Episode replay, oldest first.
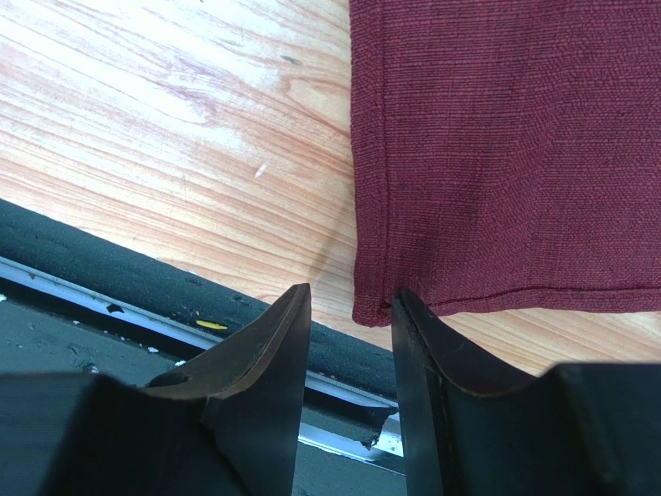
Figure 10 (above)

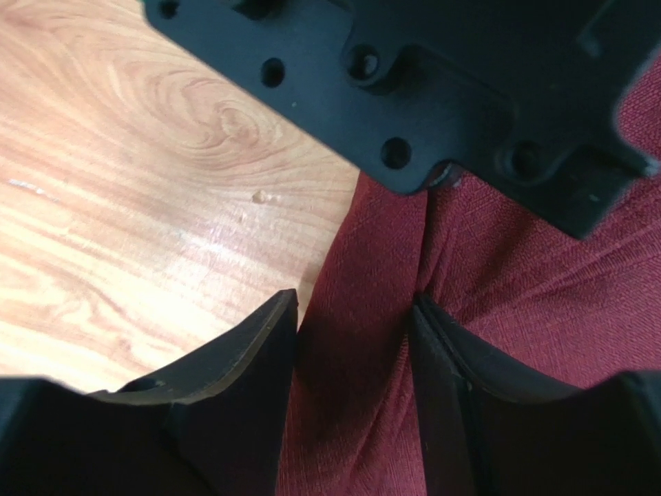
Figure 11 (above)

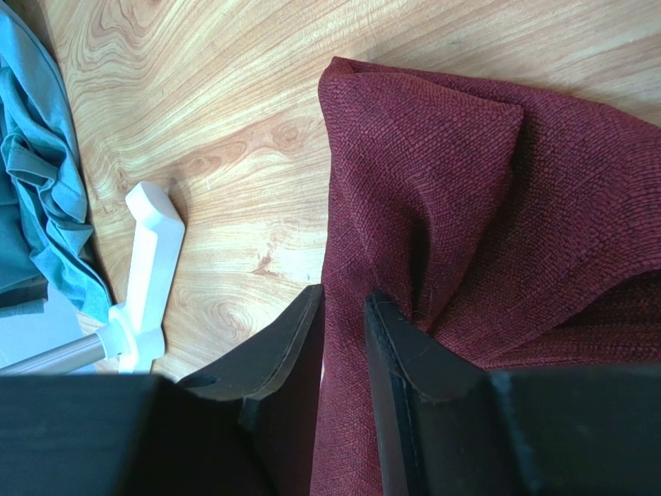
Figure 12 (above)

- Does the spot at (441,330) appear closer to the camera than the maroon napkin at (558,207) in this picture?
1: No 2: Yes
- 1: No
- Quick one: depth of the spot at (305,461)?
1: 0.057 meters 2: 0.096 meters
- 2: 0.096 meters
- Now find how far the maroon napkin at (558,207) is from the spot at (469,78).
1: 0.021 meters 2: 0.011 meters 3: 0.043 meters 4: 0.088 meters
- 3: 0.043 meters
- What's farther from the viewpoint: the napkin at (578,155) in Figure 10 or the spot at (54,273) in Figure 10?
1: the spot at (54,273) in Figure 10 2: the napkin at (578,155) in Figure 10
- 1: the spot at (54,273) in Figure 10
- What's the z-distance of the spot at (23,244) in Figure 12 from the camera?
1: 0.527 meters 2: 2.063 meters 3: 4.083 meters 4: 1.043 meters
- 1: 0.527 meters
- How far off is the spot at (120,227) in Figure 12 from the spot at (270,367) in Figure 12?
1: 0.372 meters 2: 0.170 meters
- 1: 0.372 meters
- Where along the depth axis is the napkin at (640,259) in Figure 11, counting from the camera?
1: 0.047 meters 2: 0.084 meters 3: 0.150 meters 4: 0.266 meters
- 3: 0.150 meters
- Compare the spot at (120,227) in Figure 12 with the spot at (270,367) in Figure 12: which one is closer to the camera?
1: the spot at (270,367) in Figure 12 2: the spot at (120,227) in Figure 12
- 1: the spot at (270,367) in Figure 12
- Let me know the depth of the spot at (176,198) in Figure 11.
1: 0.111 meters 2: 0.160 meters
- 2: 0.160 meters
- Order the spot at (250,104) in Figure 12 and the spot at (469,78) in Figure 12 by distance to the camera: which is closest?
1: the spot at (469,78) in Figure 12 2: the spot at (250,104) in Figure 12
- 1: the spot at (469,78) in Figure 12
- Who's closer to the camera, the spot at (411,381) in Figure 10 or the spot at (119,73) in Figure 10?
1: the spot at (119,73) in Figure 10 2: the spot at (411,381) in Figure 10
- 2: the spot at (411,381) in Figure 10
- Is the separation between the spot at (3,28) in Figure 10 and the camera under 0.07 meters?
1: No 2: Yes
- 1: No
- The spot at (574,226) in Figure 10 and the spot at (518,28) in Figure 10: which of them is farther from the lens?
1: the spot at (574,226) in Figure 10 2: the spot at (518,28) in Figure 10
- 1: the spot at (574,226) in Figure 10
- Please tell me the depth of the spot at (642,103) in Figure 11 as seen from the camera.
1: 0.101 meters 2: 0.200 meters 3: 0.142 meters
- 3: 0.142 meters
